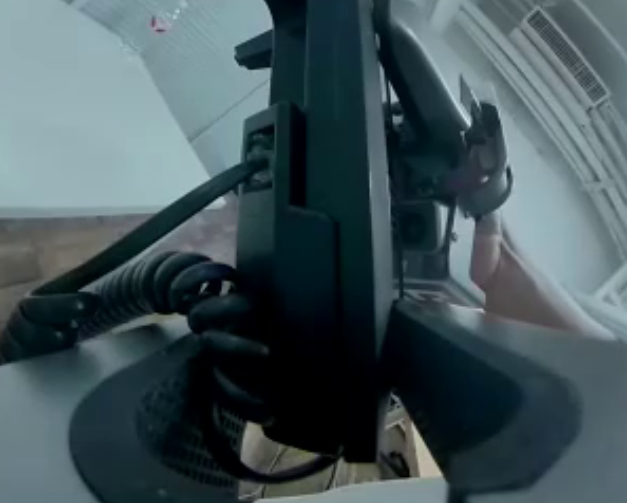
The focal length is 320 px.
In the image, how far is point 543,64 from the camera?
1896mm

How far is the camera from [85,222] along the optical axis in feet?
1.404

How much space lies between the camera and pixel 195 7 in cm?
82.3

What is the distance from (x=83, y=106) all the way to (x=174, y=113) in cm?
98.7

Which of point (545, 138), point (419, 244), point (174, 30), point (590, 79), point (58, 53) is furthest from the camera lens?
point (545, 138)

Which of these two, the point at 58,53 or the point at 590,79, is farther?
the point at 590,79

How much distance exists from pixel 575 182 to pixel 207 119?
11.001ft

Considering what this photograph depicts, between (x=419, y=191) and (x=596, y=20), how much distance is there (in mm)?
2560

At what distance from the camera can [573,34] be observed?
1.838m

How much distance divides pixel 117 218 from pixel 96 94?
11.38 inches

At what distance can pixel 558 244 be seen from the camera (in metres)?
2.725

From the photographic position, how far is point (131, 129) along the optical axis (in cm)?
60.6

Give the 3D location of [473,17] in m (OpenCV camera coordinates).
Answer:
(1.390, -1.872, 2.003)

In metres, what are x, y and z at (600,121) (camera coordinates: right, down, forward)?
(2.398, -0.896, 1.941)

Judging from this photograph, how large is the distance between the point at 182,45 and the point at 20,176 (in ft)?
3.106

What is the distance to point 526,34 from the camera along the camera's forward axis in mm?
1827

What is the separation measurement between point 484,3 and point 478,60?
0.552m

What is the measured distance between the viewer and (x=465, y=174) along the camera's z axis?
177 millimetres

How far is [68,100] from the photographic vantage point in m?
0.442

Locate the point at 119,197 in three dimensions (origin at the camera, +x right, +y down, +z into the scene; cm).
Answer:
(-32.7, -7.5, 48.7)

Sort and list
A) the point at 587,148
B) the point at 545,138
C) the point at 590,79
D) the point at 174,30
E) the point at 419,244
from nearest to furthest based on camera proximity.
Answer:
the point at 419,244 < the point at 174,30 < the point at 590,79 < the point at 587,148 < the point at 545,138

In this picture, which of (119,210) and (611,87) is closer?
(119,210)

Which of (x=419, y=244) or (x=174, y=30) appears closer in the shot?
(x=419, y=244)
